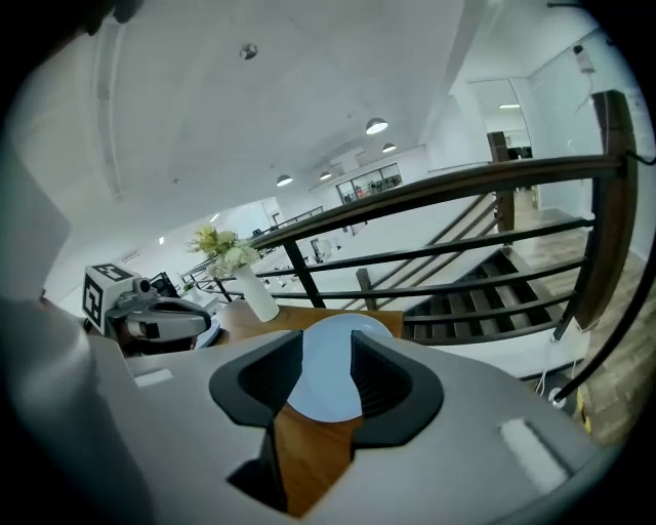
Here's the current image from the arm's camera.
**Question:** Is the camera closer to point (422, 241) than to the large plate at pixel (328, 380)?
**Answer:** no

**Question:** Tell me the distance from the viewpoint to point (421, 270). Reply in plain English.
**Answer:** Point (421, 270) sits about 1.91 meters away.

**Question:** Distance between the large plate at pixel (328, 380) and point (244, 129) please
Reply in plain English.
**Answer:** Straight line: 4.54 meters.

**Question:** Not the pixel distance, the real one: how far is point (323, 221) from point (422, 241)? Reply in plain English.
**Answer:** Around 1.68 meters.

